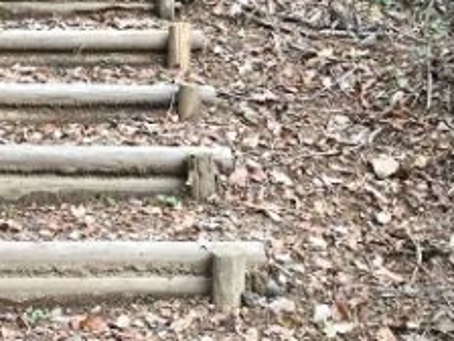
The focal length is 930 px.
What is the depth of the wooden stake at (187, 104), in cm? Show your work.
Edge pixels: (189, 82), (189, 119)
Real size ~ 23.6 cm
Apparent size = 119 - 82 = 37 px
Depth = focal length * real size / apparent size = 930 * 23.6 / 37 = 593.2 cm
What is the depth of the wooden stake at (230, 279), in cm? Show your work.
Edge pixels: (229, 246), (229, 312)
Real size ~ 32.8 cm
Apparent size = 312 - 246 = 66 px
Depth = focal length * real size / apparent size = 930 * 32.8 / 66 = 462.2 cm
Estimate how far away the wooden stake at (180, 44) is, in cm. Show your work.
Edge pixels: (179, 21), (178, 72)
Real size ~ 35.0 cm
Apparent size = sqrt((179 - 178)**2 + (72 - 21)**2) = 51 px
Depth = focal length * real size / apparent size = 930 * 35.0 / 51 = 638.2 cm
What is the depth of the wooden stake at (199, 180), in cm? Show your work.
Edge pixels: (202, 153), (200, 200)
Real size ~ 26.7 cm
Apparent size = sqrt((202 - 200)**2 + (200 - 153)**2) = 47 px
Depth = focal length * real size / apparent size = 930 * 26.7 / 47 = 528.3 cm
